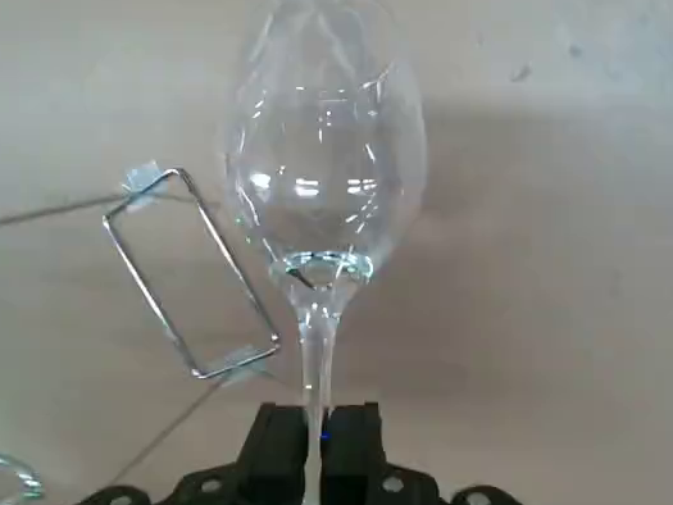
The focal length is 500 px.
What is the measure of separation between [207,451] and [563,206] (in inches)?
18.13

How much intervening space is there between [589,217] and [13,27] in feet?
1.767

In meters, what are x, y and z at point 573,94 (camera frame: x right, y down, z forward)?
(0.158, -0.106, 0.329)

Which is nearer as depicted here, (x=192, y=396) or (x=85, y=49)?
(x=85, y=49)

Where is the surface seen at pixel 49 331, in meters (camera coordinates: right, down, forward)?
(-0.347, 0.095, 0.602)

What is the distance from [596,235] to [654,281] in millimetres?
52

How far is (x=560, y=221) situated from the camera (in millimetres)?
354

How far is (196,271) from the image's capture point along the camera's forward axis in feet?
1.611

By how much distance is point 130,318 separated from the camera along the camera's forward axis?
1.786 ft

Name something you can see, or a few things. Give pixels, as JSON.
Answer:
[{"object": "clear goblet", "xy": [321, 190]}]

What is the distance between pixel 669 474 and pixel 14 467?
2.719 feet

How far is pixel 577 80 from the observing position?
326 mm

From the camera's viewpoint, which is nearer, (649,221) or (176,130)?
(649,221)

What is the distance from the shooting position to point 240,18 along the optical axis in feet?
1.312

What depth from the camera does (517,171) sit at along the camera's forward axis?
356 millimetres

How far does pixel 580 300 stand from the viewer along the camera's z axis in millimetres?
365

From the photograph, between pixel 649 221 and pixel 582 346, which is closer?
pixel 649 221

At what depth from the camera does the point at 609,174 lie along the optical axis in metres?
0.334
